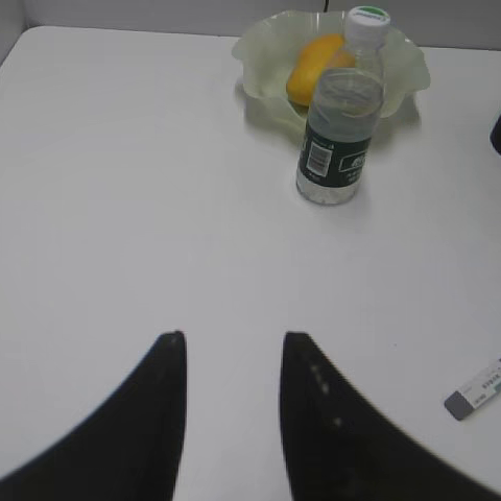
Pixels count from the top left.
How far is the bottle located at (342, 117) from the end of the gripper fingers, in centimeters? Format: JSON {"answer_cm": 33.5}
